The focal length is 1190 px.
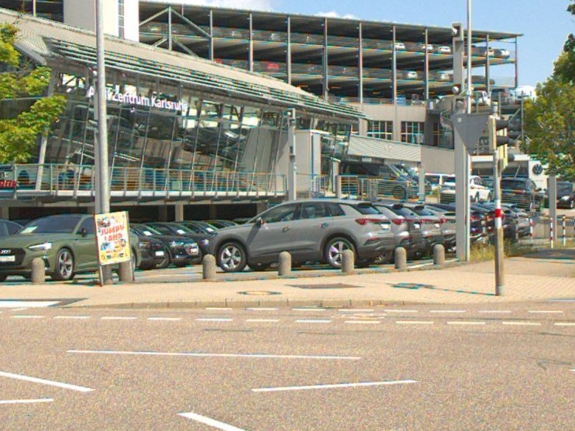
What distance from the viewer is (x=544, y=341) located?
1382 centimetres

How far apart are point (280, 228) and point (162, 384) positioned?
17853mm

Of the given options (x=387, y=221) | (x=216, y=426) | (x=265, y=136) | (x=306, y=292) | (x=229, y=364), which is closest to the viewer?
(x=216, y=426)

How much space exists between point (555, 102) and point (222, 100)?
20.0 metres

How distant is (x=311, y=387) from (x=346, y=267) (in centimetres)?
1472

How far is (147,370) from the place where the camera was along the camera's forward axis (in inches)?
452

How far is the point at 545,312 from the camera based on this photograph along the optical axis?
1758 cm

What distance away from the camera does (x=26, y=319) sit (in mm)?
17003

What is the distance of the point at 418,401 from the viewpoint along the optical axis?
9468mm

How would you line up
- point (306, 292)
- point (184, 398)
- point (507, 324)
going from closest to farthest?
point (184, 398), point (507, 324), point (306, 292)

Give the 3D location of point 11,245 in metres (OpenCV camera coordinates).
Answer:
(-5.67, 0.59, 24.36)

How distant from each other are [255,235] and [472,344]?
600 inches

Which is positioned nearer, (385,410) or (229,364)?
(385,410)

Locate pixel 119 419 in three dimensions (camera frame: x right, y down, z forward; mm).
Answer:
(-1237, 1433, 8781)

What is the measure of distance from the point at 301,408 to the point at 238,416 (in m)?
0.61

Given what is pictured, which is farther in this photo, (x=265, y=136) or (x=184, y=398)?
(x=265, y=136)

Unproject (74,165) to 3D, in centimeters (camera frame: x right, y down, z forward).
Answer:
(-773, -172, 4306)

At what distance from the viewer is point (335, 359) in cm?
1230

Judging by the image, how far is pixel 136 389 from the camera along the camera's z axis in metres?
10.3

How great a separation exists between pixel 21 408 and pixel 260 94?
49.4 m

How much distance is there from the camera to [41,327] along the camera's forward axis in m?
16.0

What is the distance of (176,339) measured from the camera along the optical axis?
14230 mm

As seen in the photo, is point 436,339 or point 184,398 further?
point 436,339
